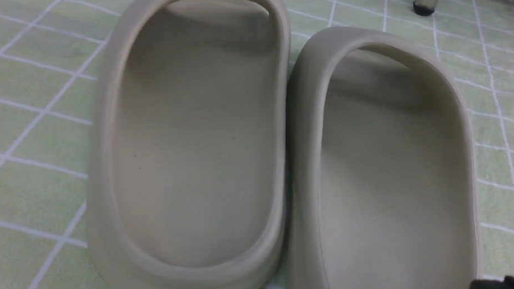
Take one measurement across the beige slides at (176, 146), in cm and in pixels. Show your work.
Real size ~ 8.8 cm
Endpoints: (92, 144), (284, 149)
Apparent size = sqrt((284 - 92)**2 + (149 - 144)**2) = 192 px
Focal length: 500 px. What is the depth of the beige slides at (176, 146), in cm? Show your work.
Distance from the camera = focal length * real size / apparent size = 500 * 8.8 / 192 = 22.9 cm
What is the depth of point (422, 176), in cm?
28.1
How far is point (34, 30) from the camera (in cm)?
33.0
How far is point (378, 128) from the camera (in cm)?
30.7
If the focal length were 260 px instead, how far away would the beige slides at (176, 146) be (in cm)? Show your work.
Distance from the camera = focal length * real size / apparent size = 260 * 8.8 / 192 = 11.9 cm
